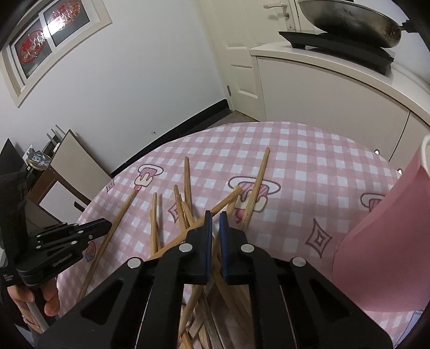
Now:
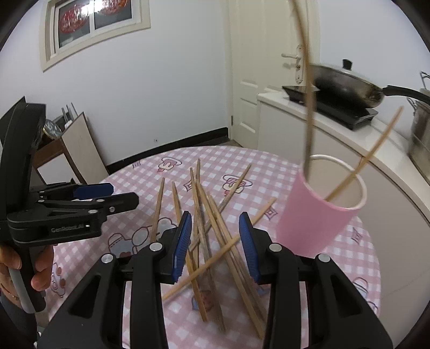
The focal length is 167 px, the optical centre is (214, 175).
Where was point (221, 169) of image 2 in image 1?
[223, 167]
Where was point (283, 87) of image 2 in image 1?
[280, 33]
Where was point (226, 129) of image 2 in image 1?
[224, 101]
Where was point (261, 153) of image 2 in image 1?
[279, 125]
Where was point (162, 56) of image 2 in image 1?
[133, 46]
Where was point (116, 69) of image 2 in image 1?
[89, 75]
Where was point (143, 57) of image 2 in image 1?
[113, 53]
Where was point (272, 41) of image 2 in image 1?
out of view
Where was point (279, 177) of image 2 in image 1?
[319, 163]
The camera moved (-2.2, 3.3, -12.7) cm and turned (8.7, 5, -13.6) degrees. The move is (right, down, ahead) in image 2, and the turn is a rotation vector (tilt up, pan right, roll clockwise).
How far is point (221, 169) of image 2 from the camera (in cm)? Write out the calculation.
Match in image 1: (223, 167)
Lens distortion: small
Without the rotation = (223, 167) rotated by (-8.7, -5, 13.6) degrees = (207, 193)
Disparity in y = 193 - 169 = 24 px
Pixels from centre = 193 - 175 = 18 px
Depth = (focal length × move down - pixels from centre × move ahead) / disparity = (167 × 3.3 - 18 × (-12.7)) / 24 = (551.1 - (-228.6)) / 24 = 779.7 / 24 = 32.5 cm
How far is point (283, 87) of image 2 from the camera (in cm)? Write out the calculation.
Match in image 1: (280, 33)
Lens distortion: too large to triangulate
Depth ≈ 44.8 cm
